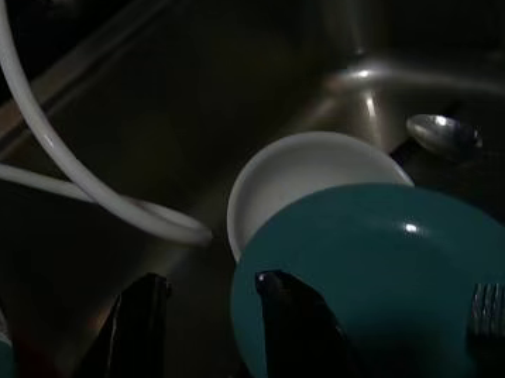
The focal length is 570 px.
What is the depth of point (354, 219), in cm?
42.8
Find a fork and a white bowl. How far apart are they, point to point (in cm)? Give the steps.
Fork: pixel (491, 315), depth ~ 36.3 cm
White bowl: pixel (302, 164), depth ~ 46.2 cm
Difference in the image plane ~ 14.5 cm
Depth difference = 46.2 - 36.3 = 9.9 cm
Straight-line distance = sqrt(difference in the image plane**2 + depth difference**2) = sqrt(14.5**2 + 9.9**2) = 17.6 cm
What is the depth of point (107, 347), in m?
0.082
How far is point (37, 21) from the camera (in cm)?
46.2
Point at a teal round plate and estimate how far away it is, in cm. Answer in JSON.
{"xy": [397, 255], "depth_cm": 40.8}
